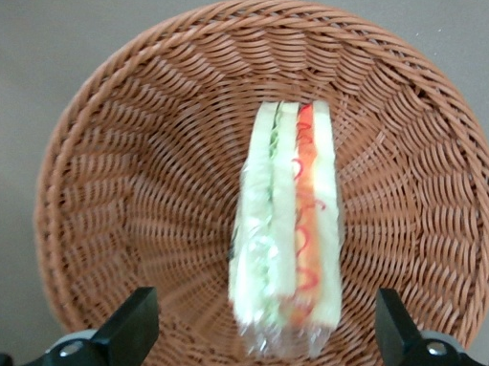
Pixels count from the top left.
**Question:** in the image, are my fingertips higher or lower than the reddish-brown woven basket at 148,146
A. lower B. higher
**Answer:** A.

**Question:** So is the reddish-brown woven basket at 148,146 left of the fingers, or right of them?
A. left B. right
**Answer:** A.

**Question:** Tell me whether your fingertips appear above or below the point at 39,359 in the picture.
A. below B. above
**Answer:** B.

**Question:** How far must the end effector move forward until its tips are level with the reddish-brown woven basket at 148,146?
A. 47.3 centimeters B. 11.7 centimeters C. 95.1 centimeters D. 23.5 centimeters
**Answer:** B.

